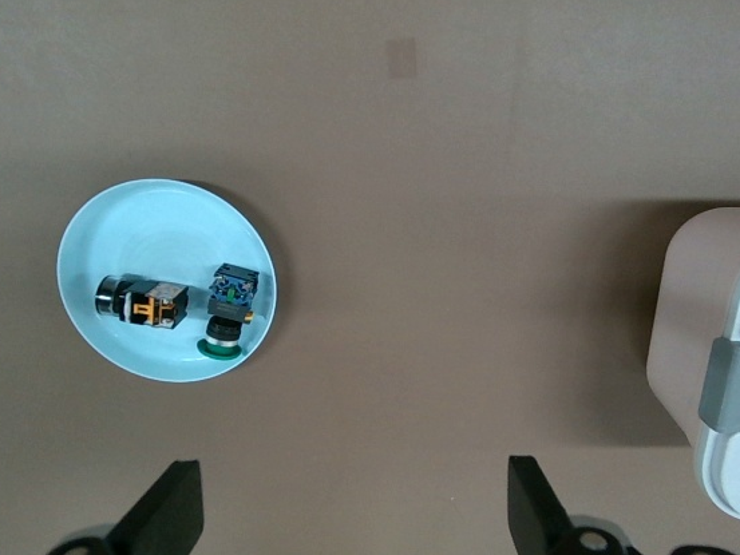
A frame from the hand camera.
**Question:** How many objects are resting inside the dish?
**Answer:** There are two objects resting inside the dish.

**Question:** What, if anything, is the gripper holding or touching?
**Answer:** Nothing at all

**Question:** distance camera the component at (229, 306)
Report lengths in m. Leave out the unit.
**Answer:** 0.444

**Question:** Please tell me whether the surface at (435, 169) or the surface at (443, 552) is farther from the camera.
**Answer:** surface at (443, 552)

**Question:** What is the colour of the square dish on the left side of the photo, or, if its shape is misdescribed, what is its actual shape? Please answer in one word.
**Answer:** Round

**Question:** camera to the surface at (444, 273) distance pls
Report lengths in m. Leave out the unit.
**Answer:** 0.466

